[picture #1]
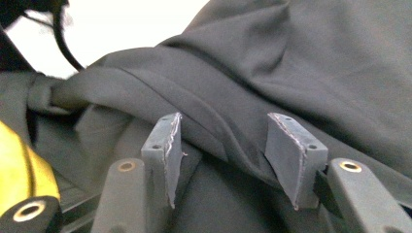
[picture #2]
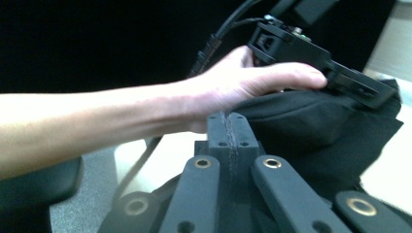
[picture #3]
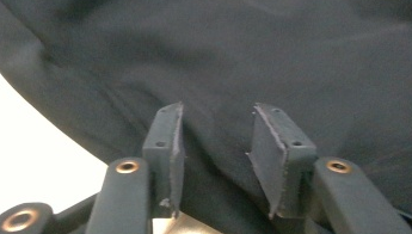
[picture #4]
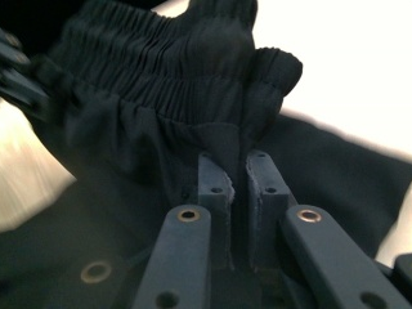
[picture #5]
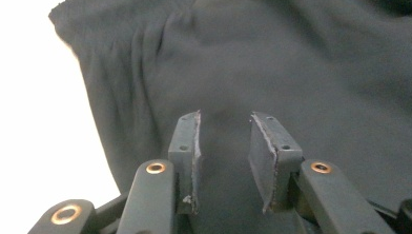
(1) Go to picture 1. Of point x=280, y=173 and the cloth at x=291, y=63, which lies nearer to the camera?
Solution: Point x=280, y=173 is closer to the camera.
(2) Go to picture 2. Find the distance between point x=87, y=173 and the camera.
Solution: Maybe 1.277 m.
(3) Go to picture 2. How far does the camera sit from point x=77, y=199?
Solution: About 1.130 m.
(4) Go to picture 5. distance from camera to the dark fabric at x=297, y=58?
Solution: Close to 0.174 m.
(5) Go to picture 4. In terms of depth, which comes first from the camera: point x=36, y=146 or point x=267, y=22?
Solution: That would be point x=36, y=146.
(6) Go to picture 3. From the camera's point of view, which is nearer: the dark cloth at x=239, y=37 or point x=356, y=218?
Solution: I'd say point x=356, y=218.
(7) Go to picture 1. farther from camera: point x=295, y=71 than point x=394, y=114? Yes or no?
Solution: Yes.
